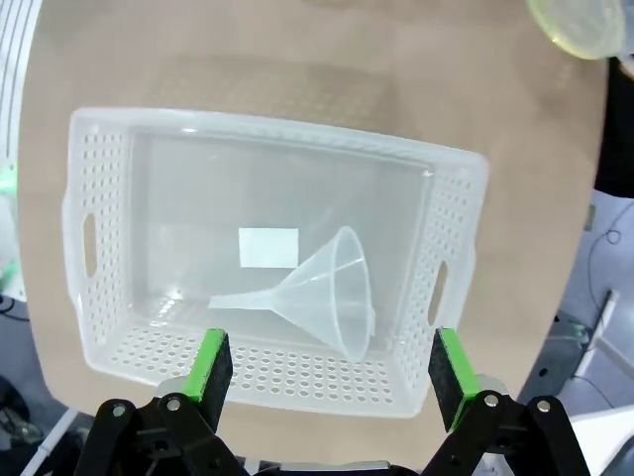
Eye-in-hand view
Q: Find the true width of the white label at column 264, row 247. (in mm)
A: 34 mm
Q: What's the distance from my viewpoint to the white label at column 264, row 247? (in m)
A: 0.305 m
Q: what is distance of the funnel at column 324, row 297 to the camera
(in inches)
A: 12.2 in
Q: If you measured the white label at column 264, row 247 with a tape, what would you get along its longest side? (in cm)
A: 5.0 cm
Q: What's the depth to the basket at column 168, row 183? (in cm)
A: 28.9 cm
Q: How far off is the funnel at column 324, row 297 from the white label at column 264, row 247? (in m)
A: 0.067 m
